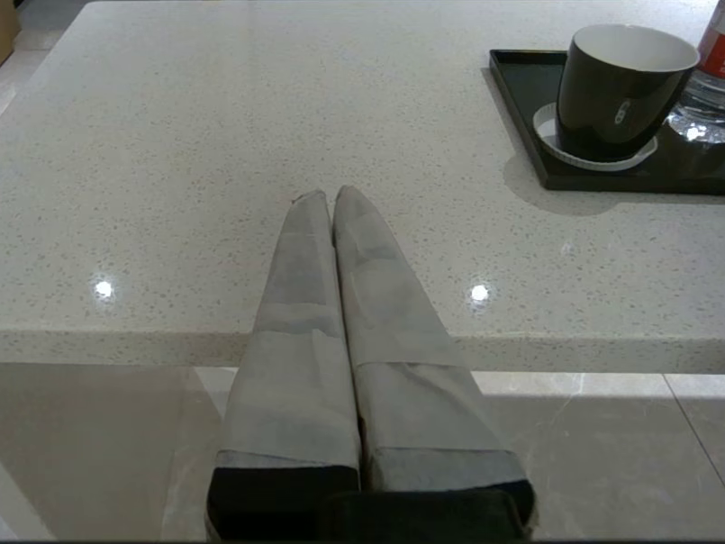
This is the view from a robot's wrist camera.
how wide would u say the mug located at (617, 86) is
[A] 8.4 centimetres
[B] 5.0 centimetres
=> A
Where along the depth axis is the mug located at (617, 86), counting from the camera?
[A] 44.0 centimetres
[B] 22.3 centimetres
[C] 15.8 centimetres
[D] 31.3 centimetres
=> A
